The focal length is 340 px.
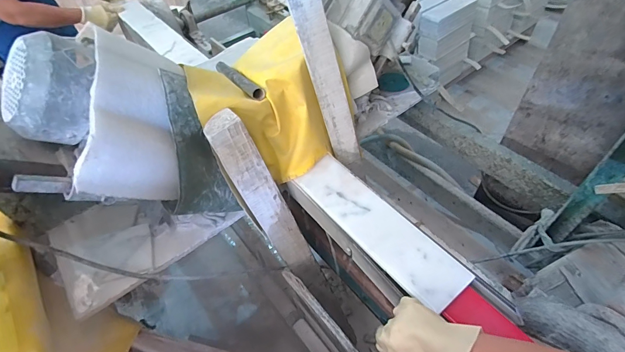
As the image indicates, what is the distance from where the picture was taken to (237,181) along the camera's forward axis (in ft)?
2.062

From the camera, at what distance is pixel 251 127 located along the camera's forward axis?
65.4 centimetres

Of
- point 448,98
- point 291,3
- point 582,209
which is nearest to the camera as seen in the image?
point 291,3

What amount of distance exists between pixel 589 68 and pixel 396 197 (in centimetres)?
87.1

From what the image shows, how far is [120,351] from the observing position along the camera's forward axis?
653 millimetres

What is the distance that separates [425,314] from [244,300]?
98.8 centimetres

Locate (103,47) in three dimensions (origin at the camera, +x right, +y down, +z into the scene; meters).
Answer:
(-0.315, -0.194, 0.511)

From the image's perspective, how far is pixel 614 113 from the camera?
3.455 ft

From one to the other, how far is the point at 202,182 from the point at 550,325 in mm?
621

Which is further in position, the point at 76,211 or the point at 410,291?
the point at 76,211

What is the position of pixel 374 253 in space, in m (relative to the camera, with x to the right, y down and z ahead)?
(0.109, 0.138, 0.612)

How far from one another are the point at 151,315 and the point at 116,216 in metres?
0.763

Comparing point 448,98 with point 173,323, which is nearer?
point 173,323

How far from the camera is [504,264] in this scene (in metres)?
1.424

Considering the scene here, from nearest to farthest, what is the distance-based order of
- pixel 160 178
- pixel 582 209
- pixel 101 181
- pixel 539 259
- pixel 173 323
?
pixel 101 181 → pixel 160 178 → pixel 582 209 → pixel 539 259 → pixel 173 323

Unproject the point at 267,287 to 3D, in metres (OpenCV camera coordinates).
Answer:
(-0.166, 0.407, 1.254)

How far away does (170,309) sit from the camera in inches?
54.12

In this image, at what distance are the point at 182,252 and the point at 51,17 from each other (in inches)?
41.54

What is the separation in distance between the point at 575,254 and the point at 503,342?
0.628 meters

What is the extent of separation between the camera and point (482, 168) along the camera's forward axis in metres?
1.208

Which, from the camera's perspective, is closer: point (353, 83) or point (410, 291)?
point (410, 291)

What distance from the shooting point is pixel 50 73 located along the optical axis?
0.441 metres

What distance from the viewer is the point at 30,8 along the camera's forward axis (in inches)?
44.65
